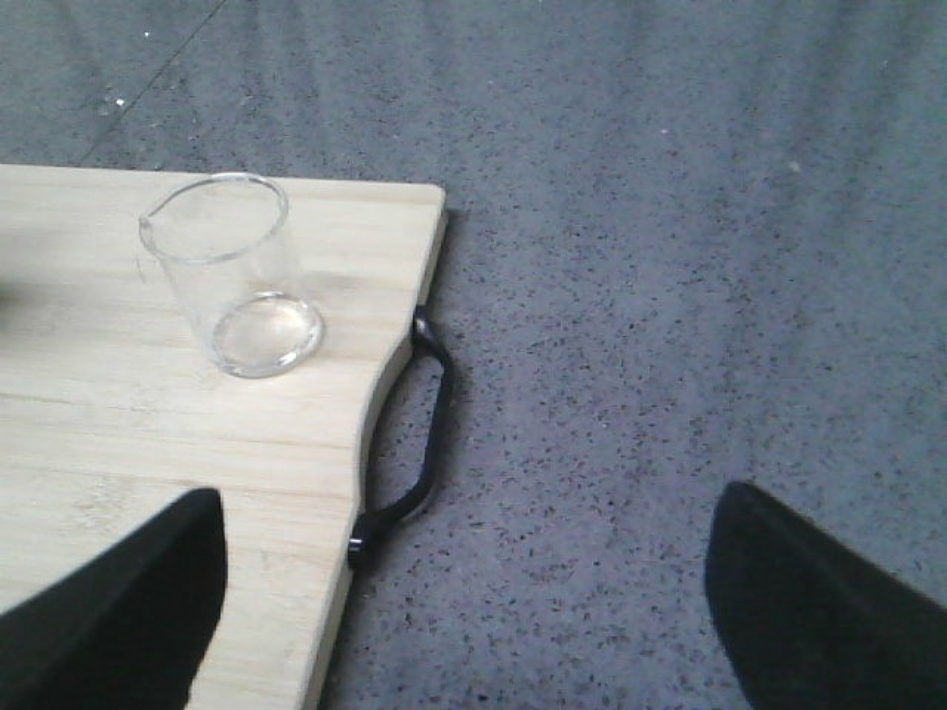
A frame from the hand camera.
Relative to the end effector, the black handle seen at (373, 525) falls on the left.
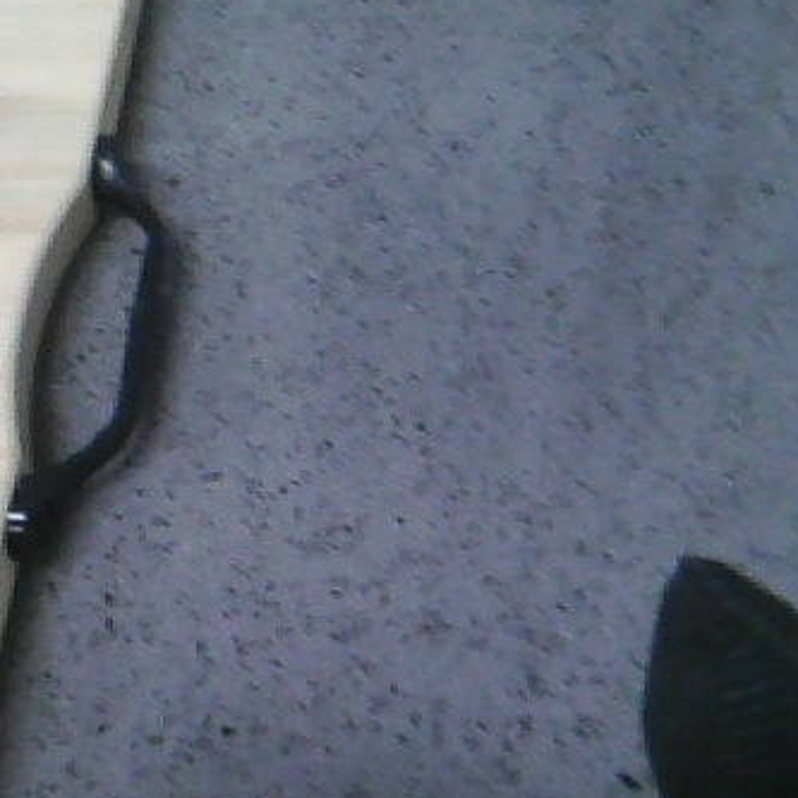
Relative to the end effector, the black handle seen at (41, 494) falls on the left.
